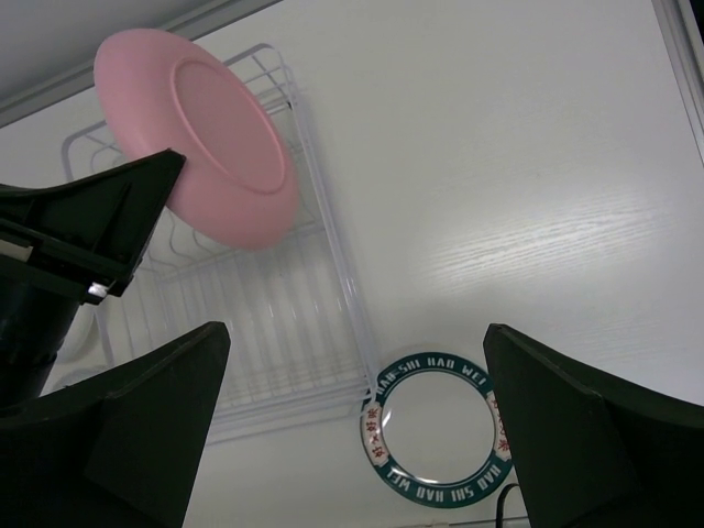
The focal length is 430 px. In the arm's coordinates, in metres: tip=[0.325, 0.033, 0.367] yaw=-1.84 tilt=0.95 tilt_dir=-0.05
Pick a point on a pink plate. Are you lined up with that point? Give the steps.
Pink plate: at (167, 96)
Where the gripper would land if it went straight down: (449, 306)
Error right in the picture ≈ -0.167 m
Error up in the picture ≈ 0.152 m
Picture right, in the arm's axes = (cos(yaw), sin(yaw)) = (cos(-1.84), sin(-1.84)) = (-0.266, -0.964)
Picture up, in the arm's axes = (-sin(yaw), cos(yaw)) = (0.964, -0.266)
Move = error right × picture right + error up × picture up = -0.167 × (-0.266, -0.964) + 0.152 × (0.964, -0.266) = (0.191, 0.121) m
Goal = tip + move = (0.325, 0.033) + (0.191, 0.121) = (0.516, 0.154) m
Length of the move = √(0.191² + 0.121²) = 0.226 m
Lined up (within 0.02 m)? 0.226 ≥ 0.02, so no
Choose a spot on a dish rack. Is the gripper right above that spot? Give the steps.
Dish rack: at (301, 365)
Where the gripper would land if it went straight down: (449, 306)
Error right in the picture ≈ -0.188 m
Error up in the picture ≈ -0.078 m
Picture right, in the arm's axes = (cos(yaw), sin(yaw)) = (cos(-1.84), sin(-1.84)) = (-0.266, -0.964)
Picture up, in the arm's axes = (-sin(yaw), cos(yaw)) = (0.964, -0.266)
Move = error right × picture right + error up × picture up = -0.188 × (-0.266, -0.964) + (-0.078) × (0.964, -0.266) = (-0.025, 0.202) m
Goal = tip + move = (0.325, 0.033) + (-0.025, 0.202) = (0.300, 0.235) m
Length of the move = √((-0.025)² + 0.202²) = 0.204 m
Lined up (within 0.02 m)? 0.204 ≥ 0.02, so no
